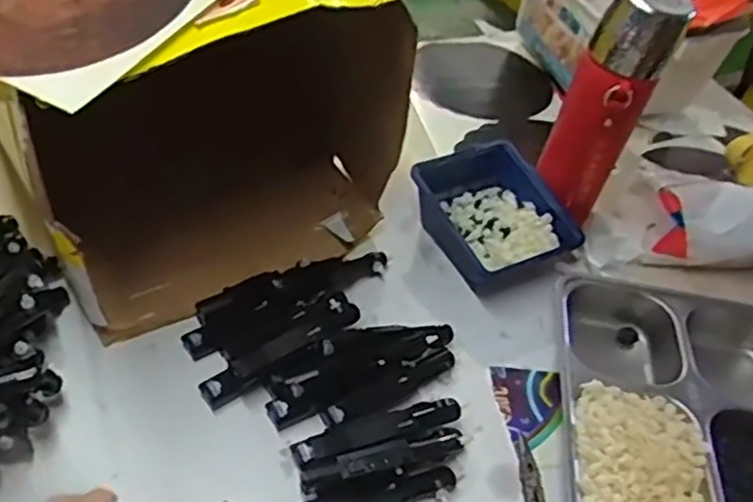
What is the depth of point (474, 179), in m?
0.643
